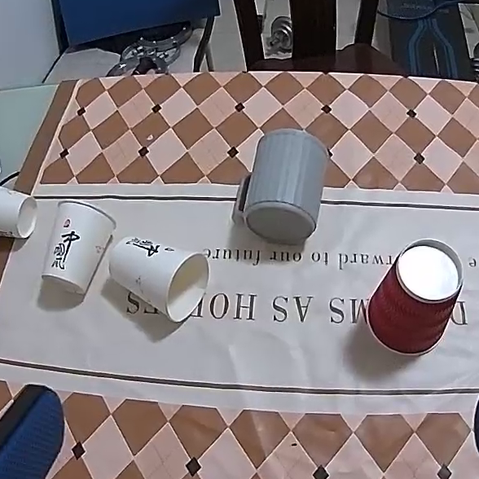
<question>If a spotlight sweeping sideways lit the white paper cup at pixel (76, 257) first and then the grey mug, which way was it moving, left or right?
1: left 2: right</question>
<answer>2</answer>
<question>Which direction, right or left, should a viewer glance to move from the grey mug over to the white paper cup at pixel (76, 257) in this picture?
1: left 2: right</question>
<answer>1</answer>
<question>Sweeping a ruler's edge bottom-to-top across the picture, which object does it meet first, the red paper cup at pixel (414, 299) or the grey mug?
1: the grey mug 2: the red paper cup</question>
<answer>2</answer>
